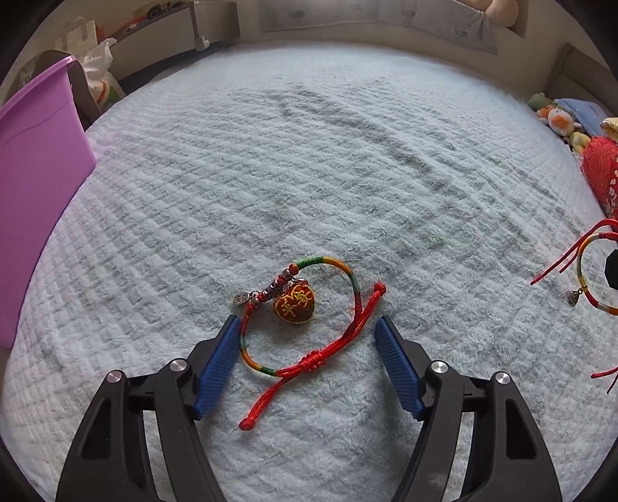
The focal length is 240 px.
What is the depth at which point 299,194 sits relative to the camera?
0.16 m

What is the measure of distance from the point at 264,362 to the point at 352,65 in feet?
1.91

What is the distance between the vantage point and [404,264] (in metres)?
0.13

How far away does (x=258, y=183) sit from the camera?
0.17 meters

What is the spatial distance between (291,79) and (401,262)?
36.9 centimetres

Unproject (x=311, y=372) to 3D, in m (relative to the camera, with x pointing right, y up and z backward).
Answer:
(0.001, -0.053, -0.101)

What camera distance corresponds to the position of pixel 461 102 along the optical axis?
325 mm

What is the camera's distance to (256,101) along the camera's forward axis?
26.8 cm

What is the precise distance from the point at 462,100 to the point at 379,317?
504mm

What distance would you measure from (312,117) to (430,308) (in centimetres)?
22.9

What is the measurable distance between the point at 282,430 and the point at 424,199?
17.4 centimetres

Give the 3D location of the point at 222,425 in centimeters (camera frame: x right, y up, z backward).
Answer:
(-4.1, -7.9, -8.6)

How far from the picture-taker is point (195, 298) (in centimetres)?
12.2

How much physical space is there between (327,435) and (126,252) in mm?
178

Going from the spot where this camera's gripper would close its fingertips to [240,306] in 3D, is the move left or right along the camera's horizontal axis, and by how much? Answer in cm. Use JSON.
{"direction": "left", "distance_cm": 3.6}

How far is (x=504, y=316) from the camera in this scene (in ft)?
0.36

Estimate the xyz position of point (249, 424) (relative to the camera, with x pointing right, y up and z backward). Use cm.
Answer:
(-2.7, -7.4, -8.5)

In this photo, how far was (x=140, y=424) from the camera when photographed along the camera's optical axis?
0.171ft

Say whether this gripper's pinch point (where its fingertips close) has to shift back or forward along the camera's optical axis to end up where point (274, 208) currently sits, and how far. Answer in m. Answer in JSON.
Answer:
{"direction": "forward", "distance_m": 0.026}

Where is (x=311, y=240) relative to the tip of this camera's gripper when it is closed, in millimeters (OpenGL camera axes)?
(2, 45, -11)

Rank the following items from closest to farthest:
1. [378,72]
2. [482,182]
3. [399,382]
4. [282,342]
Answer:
[399,382]
[282,342]
[482,182]
[378,72]

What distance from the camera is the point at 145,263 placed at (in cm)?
13.6

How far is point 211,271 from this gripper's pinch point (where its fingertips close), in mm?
63

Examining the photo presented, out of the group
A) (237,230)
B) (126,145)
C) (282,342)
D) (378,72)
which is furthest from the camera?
(378,72)

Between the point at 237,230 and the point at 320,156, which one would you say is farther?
the point at 320,156

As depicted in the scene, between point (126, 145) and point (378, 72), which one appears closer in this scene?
point (126, 145)

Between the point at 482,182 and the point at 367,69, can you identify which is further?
the point at 367,69
